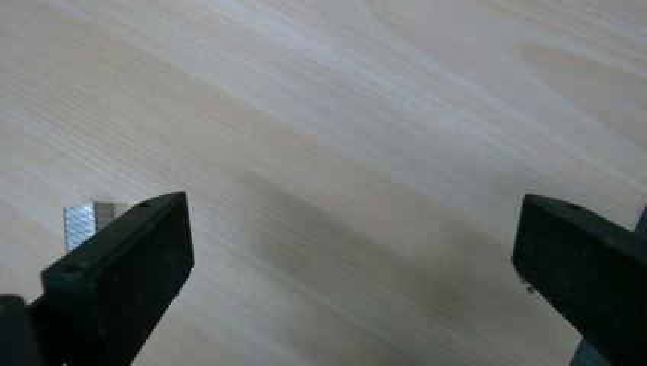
Say the depth of the surface at (556, 29).
around 12.0 cm

How far is the surface at (189, 32) from me, looking through this camera?
around 13.5 cm

Estimate the distance between the camera and the surface at (25, 195).
around 13.5 cm

Relative to the camera, is the surface at (530, 229) nearer than the surface at (626, 183)? (yes/no)
yes

depth of the surface at (273, 215)
around 12.3 cm

Give me the range from the camera to the surface at (159, 345).
around 12.3 cm

Judging from the image, how far is the surface at (25, 195) from the surface at (556, 29)?
around 21.7 cm

